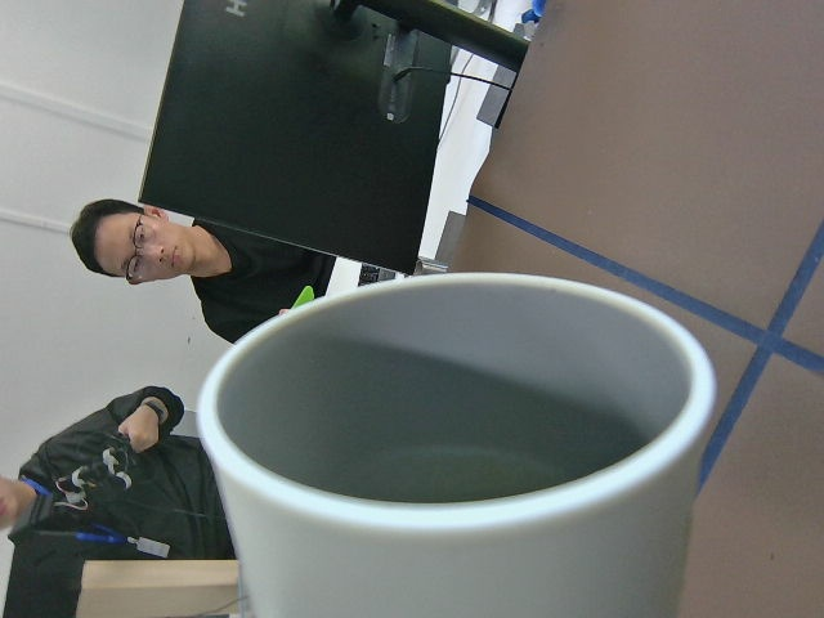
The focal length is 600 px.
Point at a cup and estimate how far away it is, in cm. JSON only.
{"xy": [439, 444], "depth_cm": 15.6}
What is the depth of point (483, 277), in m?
0.139
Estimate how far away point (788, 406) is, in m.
0.343
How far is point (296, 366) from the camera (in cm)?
13.2
